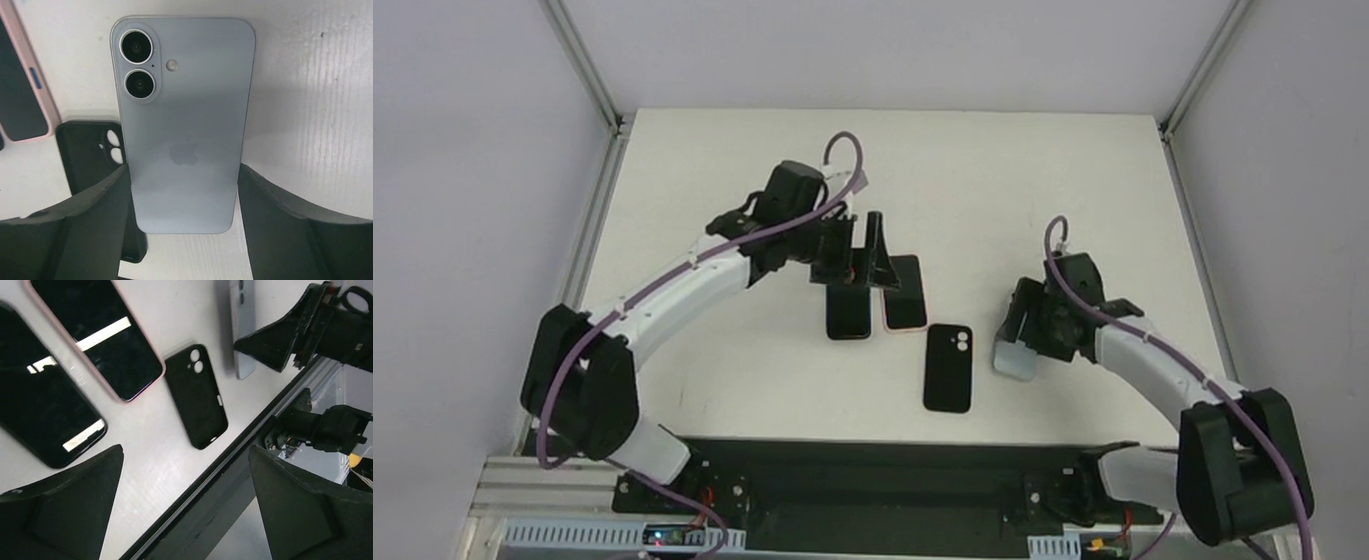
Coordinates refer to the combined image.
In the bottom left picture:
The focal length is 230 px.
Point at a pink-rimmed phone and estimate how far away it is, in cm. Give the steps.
Location: (96, 338)
Edge pixels: (71, 345), (125, 302)
Span in pixels = sqrt((125 - 71)^2 + (345 - 302)^2) = 69 px
Real span: about 7.3 cm
Distance from the camera = focal length * real span / span in pixels = 230 * 7.3 / 69 = 24.3 cm
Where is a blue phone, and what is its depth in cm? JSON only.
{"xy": [245, 332], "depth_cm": 33.7}
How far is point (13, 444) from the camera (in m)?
0.22
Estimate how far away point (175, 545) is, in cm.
38.2
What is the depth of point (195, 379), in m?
0.33
